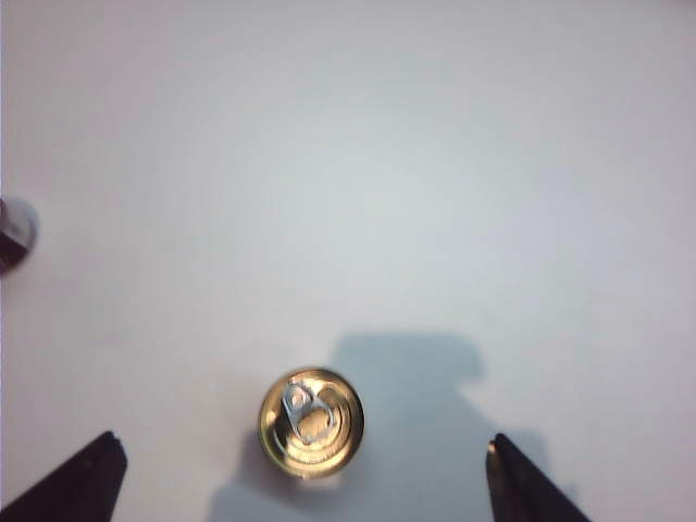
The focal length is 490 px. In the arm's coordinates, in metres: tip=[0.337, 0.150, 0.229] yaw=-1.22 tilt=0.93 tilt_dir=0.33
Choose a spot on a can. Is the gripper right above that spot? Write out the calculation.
Can: at (310, 415)
Going straight down, the gripper lands at: (327, 456)
Offset right in the picture ≈ -0.009 m
Offset up in the picture ≈ 0.018 m
Picture right, in the arm's axes = (cos(yaw), sin(yaw)) = (cos(-1.22), sin(-1.22)) = (0.344, -0.939)
Picture up, in the arm's axes = (-sin(yaw), cos(yaw)) = (0.939, 0.344)
Move = offset right × picture right + offset up × picture up = -0.009 × (0.344, -0.939) + 0.018 × (0.939, 0.344) = (0.014, 0.015) m
New position = tip + move = (0.337, 0.150) + (0.014, 0.015) = (0.351, 0.165) m
Distance to move = √(0.014² + 0.015²) = 0.021 m
Lined up (within 0.02 m)? 0.021 ≥ 0.02, so no
